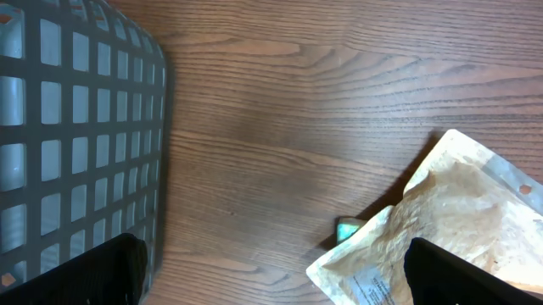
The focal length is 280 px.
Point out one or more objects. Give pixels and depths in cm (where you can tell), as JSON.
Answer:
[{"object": "teal packet", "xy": [348, 229], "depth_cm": 30.8}, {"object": "grey mesh basket", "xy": [76, 127]}, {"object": "tan paper pouch", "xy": [459, 221], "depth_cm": 23.2}]

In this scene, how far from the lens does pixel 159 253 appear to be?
36.8 centimetres

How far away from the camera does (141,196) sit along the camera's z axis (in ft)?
0.954

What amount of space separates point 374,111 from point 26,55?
0.980 feet

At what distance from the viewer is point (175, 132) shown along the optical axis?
14.12 inches

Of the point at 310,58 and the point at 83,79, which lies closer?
the point at 83,79

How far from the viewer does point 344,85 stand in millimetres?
315

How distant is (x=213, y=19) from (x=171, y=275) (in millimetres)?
347

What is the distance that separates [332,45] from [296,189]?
0.569 feet

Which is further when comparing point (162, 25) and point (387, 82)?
point (162, 25)

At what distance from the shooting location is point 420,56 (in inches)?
11.69

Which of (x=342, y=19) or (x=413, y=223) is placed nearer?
(x=413, y=223)

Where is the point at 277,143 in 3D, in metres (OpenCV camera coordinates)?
(0.007, -0.012, 0.337)

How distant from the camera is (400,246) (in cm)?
26.3

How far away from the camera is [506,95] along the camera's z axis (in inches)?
11.29

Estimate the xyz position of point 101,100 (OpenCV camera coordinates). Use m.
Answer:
(-0.131, -0.041, 0.210)

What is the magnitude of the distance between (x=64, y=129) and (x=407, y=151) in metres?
0.319

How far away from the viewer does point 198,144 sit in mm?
355
